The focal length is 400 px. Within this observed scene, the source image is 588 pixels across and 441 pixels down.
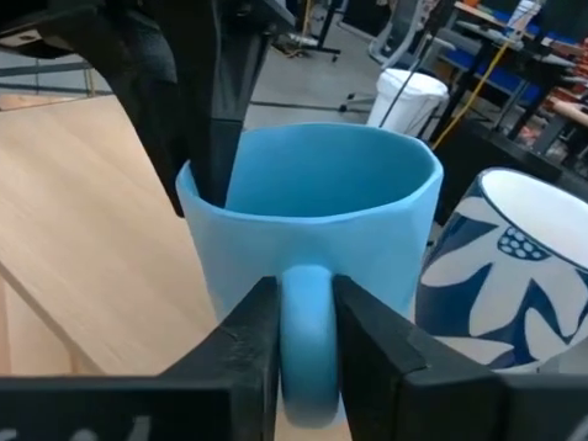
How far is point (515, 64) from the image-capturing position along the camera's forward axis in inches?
93.00

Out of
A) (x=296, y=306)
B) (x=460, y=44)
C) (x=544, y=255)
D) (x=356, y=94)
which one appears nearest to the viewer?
(x=296, y=306)

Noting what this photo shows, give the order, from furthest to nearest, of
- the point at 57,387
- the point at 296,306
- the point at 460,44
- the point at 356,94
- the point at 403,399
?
the point at 356,94
the point at 460,44
the point at 296,306
the point at 403,399
the point at 57,387

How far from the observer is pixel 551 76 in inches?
93.19

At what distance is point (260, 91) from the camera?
3.121 metres

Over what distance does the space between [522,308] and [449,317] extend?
0.036 metres

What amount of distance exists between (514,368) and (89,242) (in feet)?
0.782

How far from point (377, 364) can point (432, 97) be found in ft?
8.823

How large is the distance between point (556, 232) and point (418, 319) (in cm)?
8.2

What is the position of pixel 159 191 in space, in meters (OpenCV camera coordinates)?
(-0.099, -0.021, 0.288)

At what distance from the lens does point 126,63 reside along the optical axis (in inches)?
5.08

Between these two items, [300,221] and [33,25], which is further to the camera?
[33,25]

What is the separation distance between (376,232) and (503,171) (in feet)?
0.485

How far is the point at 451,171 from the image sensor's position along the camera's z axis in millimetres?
2234

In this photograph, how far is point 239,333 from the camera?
0.071 m

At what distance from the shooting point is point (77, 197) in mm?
254

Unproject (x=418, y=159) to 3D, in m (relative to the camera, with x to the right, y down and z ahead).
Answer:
(0.043, -0.021, 0.143)

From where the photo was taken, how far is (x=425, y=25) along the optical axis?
126.36 inches

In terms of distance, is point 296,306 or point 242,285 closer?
point 296,306

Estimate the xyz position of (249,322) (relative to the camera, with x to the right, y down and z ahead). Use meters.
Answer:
(-0.009, 0.020, 0.076)

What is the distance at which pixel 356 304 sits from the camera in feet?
0.287

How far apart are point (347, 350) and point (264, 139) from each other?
0.103 meters

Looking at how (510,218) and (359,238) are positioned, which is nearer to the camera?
(359,238)
